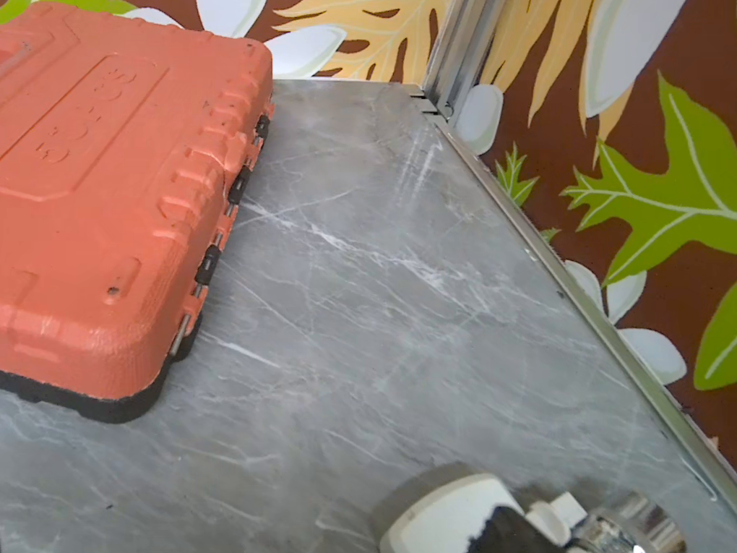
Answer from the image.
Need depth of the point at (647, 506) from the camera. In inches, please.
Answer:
Approximately 8.2 inches.
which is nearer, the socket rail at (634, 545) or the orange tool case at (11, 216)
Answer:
The orange tool case is in front.
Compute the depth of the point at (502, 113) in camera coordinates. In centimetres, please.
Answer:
Maybe 48.8 centimetres.
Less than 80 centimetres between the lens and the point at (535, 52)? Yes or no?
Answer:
yes
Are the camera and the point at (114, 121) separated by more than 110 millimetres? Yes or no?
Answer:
yes
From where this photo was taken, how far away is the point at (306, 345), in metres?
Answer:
I'd say 0.242 metres.
